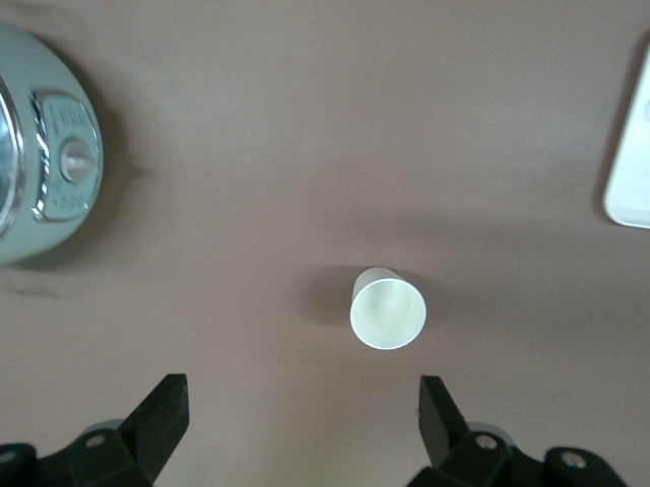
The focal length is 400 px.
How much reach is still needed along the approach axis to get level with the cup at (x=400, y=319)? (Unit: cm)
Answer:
Around 24.2 centimetres to go.
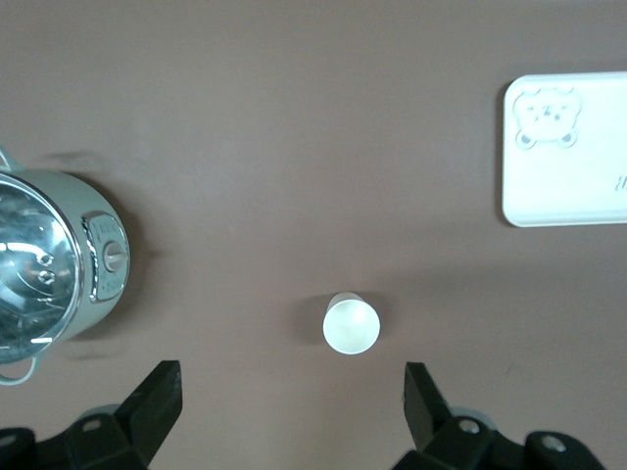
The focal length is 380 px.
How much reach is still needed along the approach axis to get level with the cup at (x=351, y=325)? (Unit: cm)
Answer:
Around 34.6 centimetres to go.
